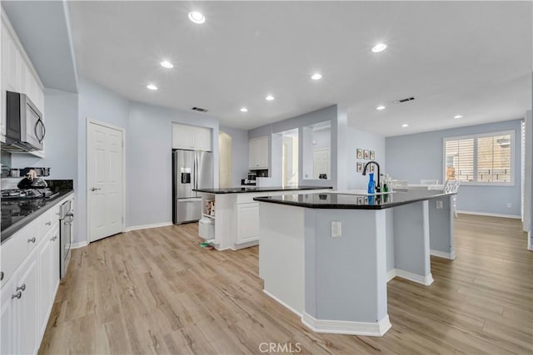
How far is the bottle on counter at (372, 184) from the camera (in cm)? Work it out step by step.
Edge pixels: (371, 172), (371, 194)
True size ≈ 22.8 cm
Size in pixels = 194 - 172 = 22 px
Focal length ≈ 230 px
Depth = focal length × true size / size in pixels = 230 × 22.8 / 22 = 238.4 cm
